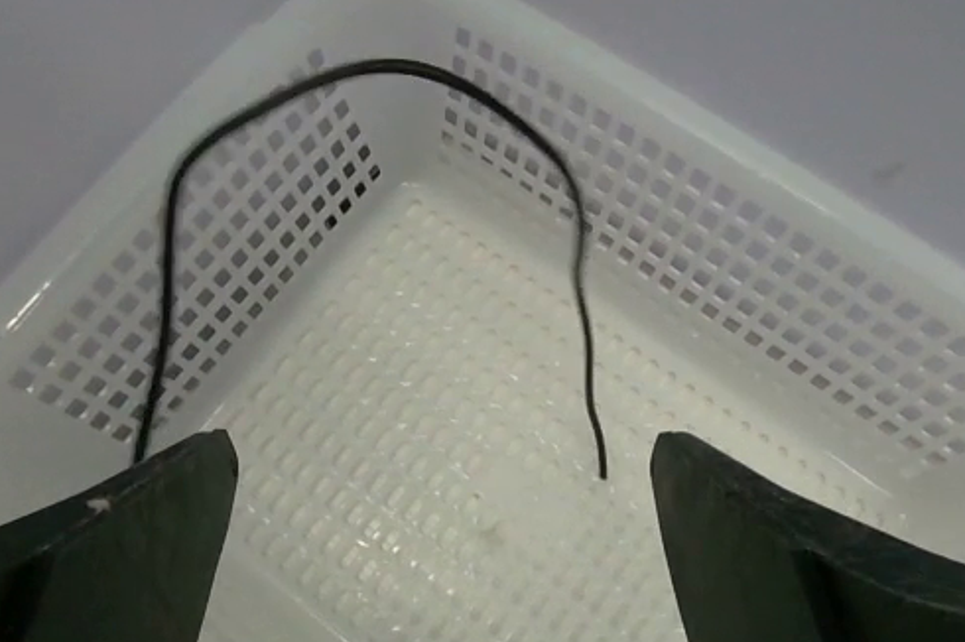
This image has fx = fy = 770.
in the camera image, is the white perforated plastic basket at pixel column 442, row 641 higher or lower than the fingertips lower
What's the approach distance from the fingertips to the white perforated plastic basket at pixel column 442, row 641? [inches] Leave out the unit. 1.0
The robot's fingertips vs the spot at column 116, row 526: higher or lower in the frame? higher
